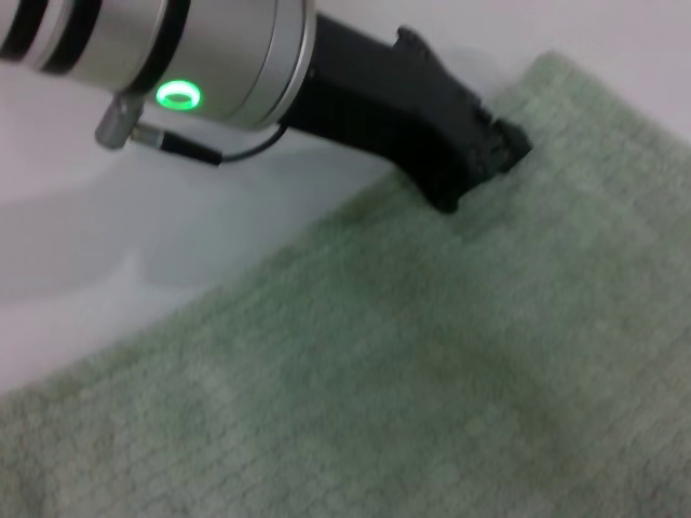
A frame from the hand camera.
the point at 265,502 observed depth (centimeters): 25.4
the point at 431,441–the point at 414,57 distance (centimeters): 15.6
depth offset the point at 563,202 relative to the point at 334,82 (centimeters): 7.9
distance between the point at 334,82 and the point at 563,202 (centimeters): 13.8
further back: the point at 381,418 or the point at 546,26: point at 546,26
distance between the point at 381,418 and the point at 265,502 (centimeters): 5.6
viewer distance to the point at 431,441 (centimeters): 26.1
